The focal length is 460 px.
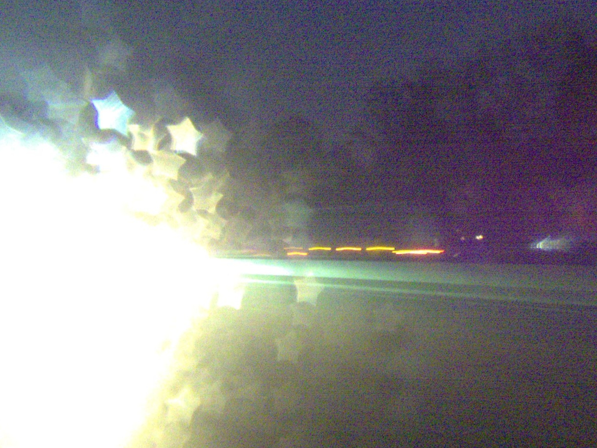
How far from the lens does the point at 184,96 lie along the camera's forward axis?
124 cm

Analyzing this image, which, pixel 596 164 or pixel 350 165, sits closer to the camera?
pixel 596 164

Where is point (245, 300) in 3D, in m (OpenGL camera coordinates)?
(-1.48, -2.11, -13.07)

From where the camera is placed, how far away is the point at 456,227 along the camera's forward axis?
2822 cm

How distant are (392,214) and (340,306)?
1857 cm

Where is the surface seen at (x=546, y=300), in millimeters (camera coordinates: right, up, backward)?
(6042, -1817, -10810)

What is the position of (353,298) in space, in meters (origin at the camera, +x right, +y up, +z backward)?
(1.54, -2.03, -12.71)

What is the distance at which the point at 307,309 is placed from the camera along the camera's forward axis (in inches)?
424

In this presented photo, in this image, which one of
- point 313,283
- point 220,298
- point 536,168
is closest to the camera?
point 220,298

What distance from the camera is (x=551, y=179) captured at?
4132 centimetres

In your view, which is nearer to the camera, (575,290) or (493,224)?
(575,290)

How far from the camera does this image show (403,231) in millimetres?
28199

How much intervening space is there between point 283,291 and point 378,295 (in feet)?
10.7

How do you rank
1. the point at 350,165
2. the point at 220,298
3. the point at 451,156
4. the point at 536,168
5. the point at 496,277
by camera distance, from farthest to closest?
the point at 350,165
the point at 451,156
the point at 536,168
the point at 220,298
the point at 496,277

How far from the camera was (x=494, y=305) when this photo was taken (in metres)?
10.6

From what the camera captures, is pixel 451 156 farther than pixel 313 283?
Yes

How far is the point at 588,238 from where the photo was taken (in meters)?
33.5

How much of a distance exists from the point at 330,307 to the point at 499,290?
4.53 metres

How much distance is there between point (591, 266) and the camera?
33.8 feet

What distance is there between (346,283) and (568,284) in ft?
22.3

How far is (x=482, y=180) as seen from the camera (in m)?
46.1

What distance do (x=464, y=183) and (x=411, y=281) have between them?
3627cm

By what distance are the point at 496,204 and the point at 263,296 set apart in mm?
34524
